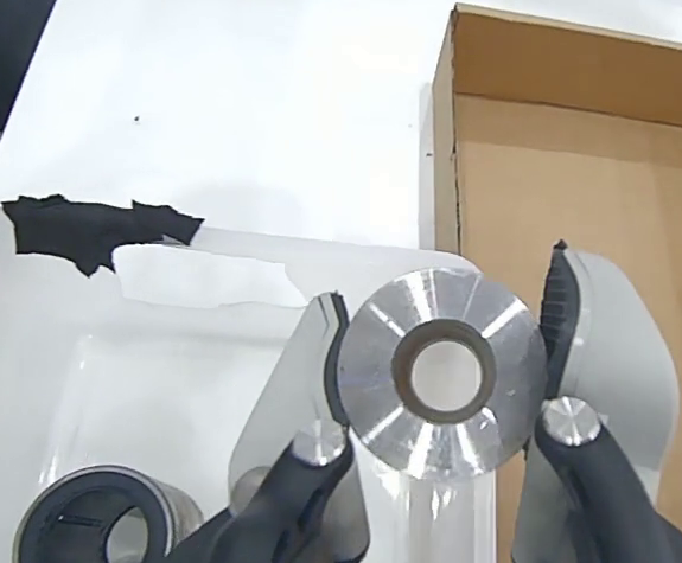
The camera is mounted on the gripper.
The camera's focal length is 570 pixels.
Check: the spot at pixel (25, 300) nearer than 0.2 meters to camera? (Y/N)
N.
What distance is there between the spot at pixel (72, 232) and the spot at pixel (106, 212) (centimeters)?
1.6
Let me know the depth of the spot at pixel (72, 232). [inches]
9.2
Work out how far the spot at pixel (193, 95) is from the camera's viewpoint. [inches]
15.0
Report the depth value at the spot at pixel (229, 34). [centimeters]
40.5
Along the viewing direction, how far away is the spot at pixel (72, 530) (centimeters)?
22.3
